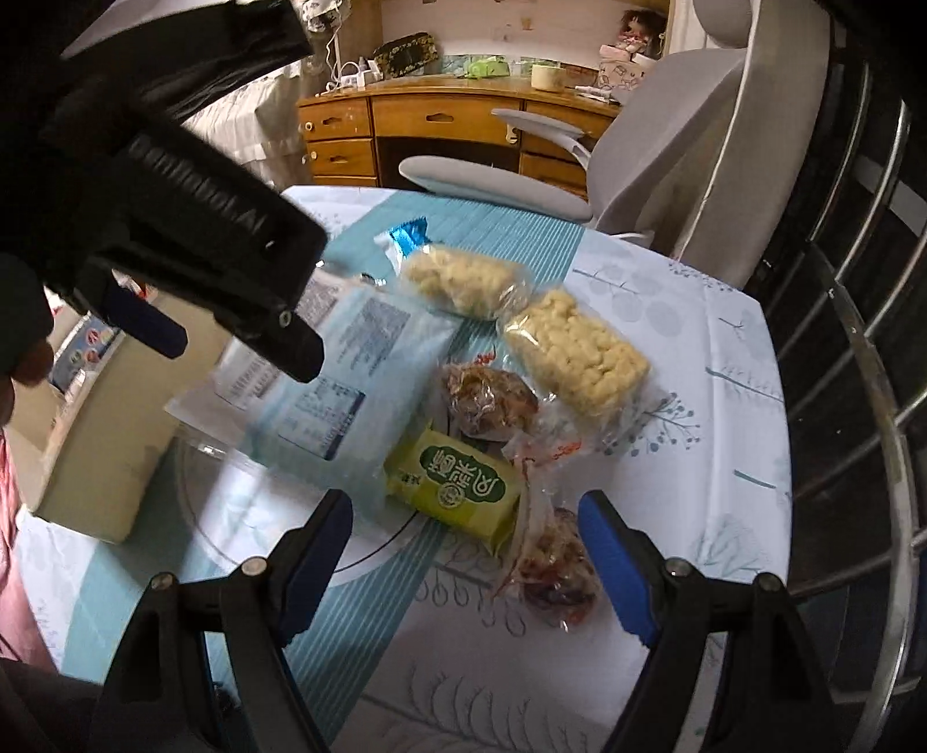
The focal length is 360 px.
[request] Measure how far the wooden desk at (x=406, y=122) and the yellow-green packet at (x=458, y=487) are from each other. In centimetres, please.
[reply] 119.4 cm
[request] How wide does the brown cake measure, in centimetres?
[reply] 5.0 cm
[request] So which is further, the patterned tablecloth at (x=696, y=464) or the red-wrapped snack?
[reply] the patterned tablecloth
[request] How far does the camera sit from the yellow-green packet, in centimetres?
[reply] 15.7 cm
